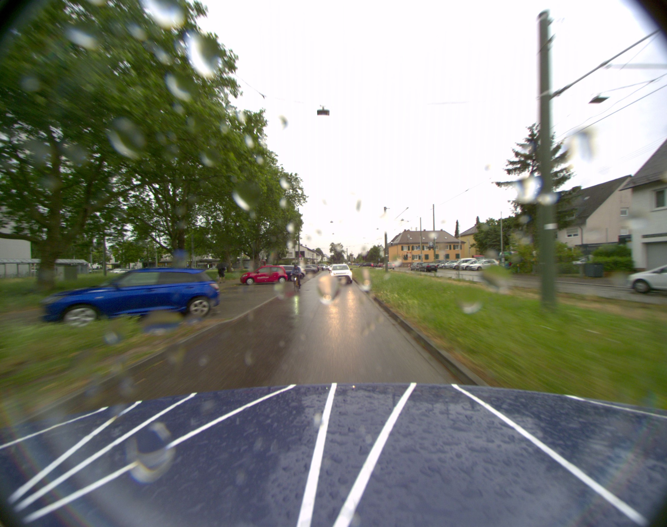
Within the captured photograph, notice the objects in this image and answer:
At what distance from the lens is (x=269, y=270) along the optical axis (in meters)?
18.5

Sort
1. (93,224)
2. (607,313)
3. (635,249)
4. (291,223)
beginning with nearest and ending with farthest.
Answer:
(607,313), (93,224), (635,249), (291,223)

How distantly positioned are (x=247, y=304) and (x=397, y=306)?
6131 millimetres

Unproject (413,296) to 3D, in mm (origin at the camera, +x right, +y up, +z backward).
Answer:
(2830, -1090, -8442)

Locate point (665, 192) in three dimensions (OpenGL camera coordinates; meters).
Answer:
(21.25, 4.71, -15.04)

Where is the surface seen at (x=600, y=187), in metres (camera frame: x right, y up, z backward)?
(43.80, 12.96, -38.65)

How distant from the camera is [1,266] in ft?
128

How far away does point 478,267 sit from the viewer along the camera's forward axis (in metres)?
33.3

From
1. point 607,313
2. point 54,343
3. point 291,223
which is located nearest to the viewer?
point 54,343

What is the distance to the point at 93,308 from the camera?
567cm

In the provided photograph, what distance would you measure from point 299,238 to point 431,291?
38.0 meters

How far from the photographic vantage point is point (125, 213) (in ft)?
65.7

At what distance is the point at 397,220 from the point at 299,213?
14.6 metres

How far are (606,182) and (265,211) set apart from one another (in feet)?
179

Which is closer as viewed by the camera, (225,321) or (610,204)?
(225,321)

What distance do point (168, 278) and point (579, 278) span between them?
83.9 ft

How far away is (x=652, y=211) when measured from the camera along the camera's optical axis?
51.3 ft

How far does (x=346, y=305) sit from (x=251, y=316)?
11.6 feet

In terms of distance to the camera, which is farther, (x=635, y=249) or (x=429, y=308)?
(x=635, y=249)

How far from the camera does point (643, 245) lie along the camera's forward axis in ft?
53.4

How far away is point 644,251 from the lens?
53.3 ft

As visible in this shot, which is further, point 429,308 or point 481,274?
point 481,274

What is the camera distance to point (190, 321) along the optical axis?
6682mm
